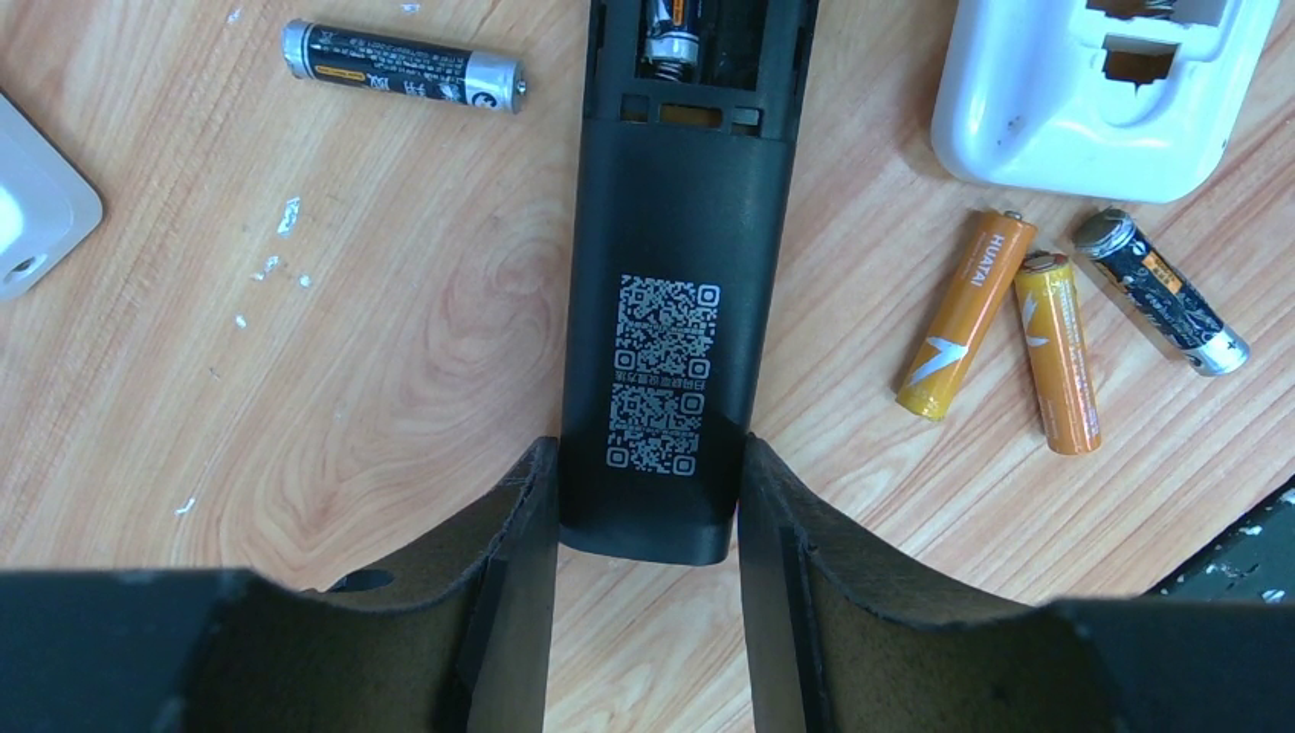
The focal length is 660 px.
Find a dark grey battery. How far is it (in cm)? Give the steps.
Pixel: (1112, 243)
Opposite edges: (1088, 218), (1237, 367)
Span in pixels = sqrt((1237 - 1088)^2 + (367 - 218)^2) = 211 px
Physical span ≈ 4.4 cm
Depth = focal length * physical span / span in pixels = 660 * 4.4 / 211 = 13.8 cm
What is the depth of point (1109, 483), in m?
0.152
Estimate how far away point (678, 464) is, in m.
0.133
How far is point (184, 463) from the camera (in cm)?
15.5
